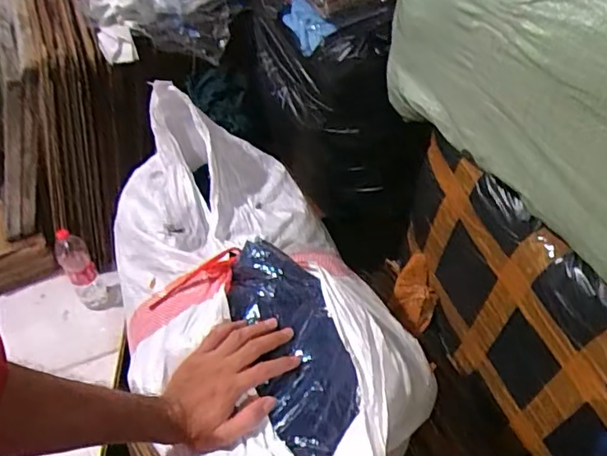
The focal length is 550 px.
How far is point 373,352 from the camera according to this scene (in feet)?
2.008

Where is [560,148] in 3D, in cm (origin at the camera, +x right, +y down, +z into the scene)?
(26.7, -8.3, 57.3)

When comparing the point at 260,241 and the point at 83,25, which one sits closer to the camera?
the point at 260,241

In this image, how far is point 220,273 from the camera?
735 millimetres

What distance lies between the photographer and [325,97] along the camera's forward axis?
1032 millimetres

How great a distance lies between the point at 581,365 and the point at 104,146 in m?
1.334

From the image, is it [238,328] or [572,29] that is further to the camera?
[238,328]

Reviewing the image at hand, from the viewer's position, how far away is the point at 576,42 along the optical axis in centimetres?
50.6

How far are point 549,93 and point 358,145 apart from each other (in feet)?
1.797

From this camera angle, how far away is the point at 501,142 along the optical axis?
64.3cm

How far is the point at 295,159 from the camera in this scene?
1.206 meters

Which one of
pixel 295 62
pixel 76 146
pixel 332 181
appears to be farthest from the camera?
pixel 76 146

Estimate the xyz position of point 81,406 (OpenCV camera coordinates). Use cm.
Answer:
(-21.6, 17.3, 53.6)

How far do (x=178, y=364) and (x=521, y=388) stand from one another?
1.602ft

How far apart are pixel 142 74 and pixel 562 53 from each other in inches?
42.81

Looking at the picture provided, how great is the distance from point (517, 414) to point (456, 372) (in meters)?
0.170

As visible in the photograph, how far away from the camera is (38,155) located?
1.619 meters

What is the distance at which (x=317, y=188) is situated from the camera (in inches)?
47.58

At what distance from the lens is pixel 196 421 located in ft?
1.953

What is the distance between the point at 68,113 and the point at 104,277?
1.920ft

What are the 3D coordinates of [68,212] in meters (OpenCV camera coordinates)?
(-0.735, -0.048, 1.724)

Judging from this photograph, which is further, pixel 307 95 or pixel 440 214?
pixel 307 95

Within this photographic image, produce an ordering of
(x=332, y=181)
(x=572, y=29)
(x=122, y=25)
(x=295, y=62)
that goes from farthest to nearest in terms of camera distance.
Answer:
(x=122, y=25) → (x=332, y=181) → (x=295, y=62) → (x=572, y=29)
